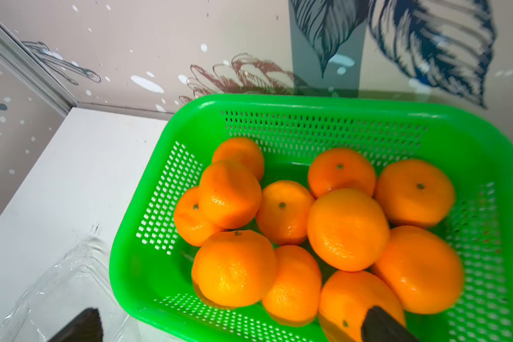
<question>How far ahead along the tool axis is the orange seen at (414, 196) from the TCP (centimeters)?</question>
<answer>17.6 cm in the pointing direction.</answer>
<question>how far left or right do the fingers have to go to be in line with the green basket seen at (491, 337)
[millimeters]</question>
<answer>It comes to 205 mm right.</answer>
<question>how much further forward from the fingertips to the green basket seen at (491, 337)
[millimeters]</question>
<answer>72 mm from the fingertips.</answer>
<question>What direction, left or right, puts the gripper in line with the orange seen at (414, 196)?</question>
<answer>That's right.</answer>
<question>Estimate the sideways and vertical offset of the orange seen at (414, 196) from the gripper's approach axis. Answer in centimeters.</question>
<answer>You'd move 18.9 cm right and 6.0 cm down.</answer>
